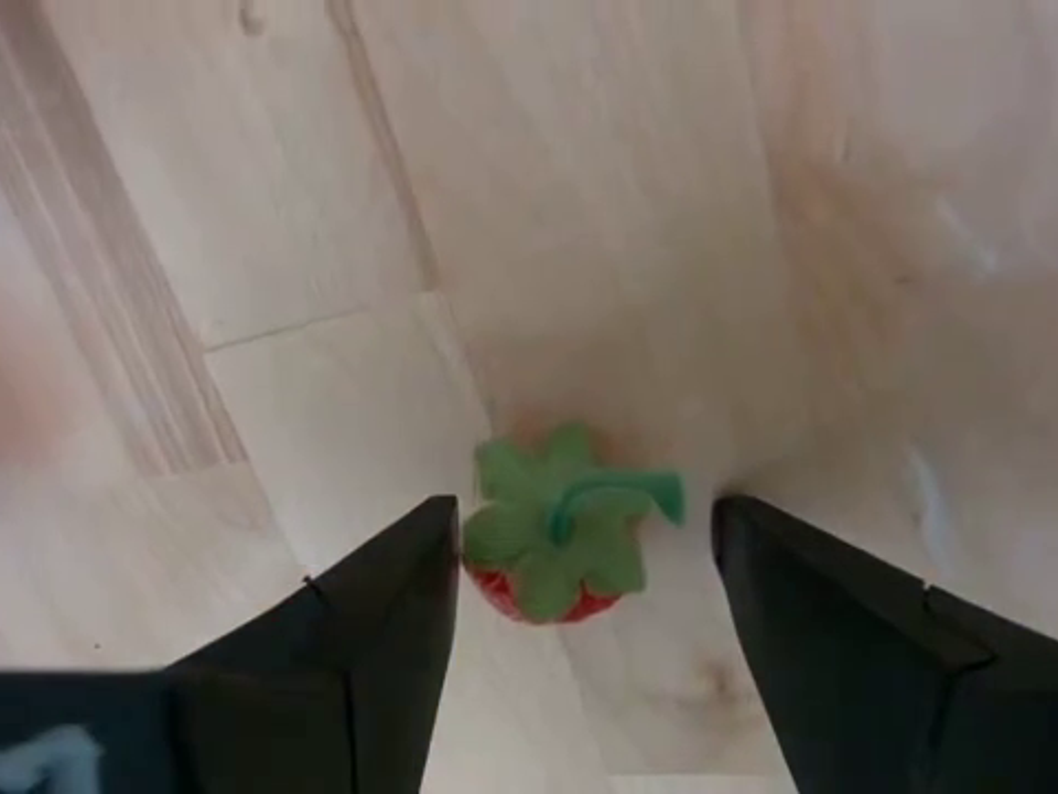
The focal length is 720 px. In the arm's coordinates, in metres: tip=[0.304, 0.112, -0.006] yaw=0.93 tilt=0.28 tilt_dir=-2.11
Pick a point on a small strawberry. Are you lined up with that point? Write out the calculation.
Small strawberry: at (558, 550)
Going straight down, the gripper lands at: (591, 522)
Gap right in the image ≈ -0.004 m
Gap up in the image ≈ -0.003 m
Image right, in the arm's axes = (cos(yaw), sin(yaw)) = (cos(0.93), sin(0.93)) = (0.598, 0.802)
Image up, in the arm's axes = (-sin(yaw), cos(yaw)) = (-0.802, 0.598)
Move = gap right × image right + gap up × image up = -0.004 × (0.598, 0.802) + (-0.003) × (-0.802, 0.598) = (0.000, -0.005) m
Goal = tip + move = (0.304, 0.112) + (0.000, -0.005) = (0.304, 0.107) m
Distance to move = √(0.000² + (-0.005)²) = 0.005 m
Lined up (within 0.02 m)? 0.005 < 0.02, so yes
